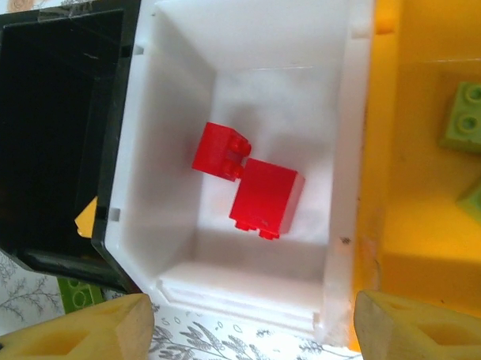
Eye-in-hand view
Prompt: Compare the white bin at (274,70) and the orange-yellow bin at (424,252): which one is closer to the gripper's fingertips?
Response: the orange-yellow bin

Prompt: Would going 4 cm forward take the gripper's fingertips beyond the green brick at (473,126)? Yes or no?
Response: no

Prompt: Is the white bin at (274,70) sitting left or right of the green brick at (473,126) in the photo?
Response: left

